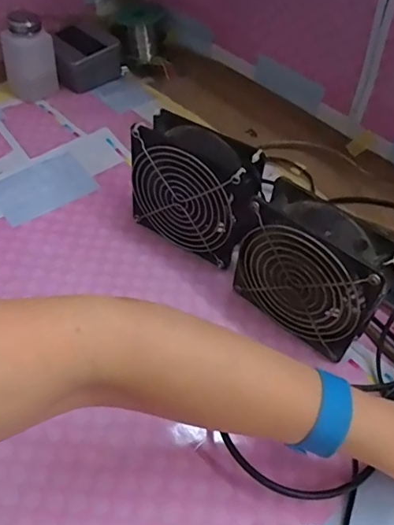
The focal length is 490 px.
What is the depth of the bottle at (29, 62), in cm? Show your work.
Edge pixels: (18, 10), (34, 102)
Physical size ≈ 12.4 cm
Size in the image = √((34 − 18)² + (102 − 10)²) = 93 px
Distance = focal length × physical size ÷ size in the image = 490 × 12.4 ÷ 93 = 65.3 cm
